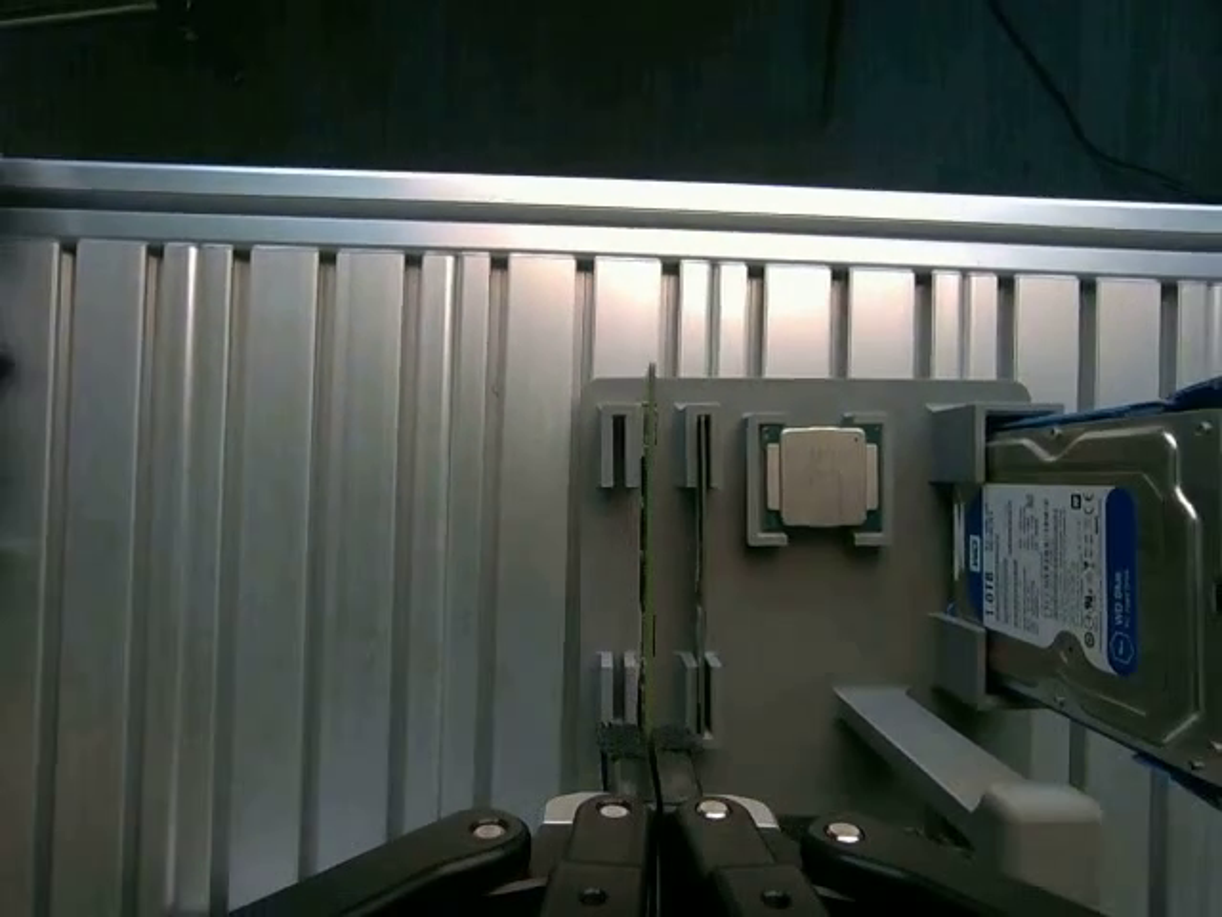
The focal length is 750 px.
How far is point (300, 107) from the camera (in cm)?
118.3
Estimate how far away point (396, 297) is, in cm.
34.6
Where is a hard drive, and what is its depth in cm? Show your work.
Location: (1089, 572)
Edges: (1089, 415), (1089, 725)
Span in the image = 725 − 415 = 310 px
True span ≈ 10.3 cm
Distance = focal length × true span ÷ span in the image = 750 × 10.3 ÷ 310 = 24.9 cm
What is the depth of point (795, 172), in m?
1.214
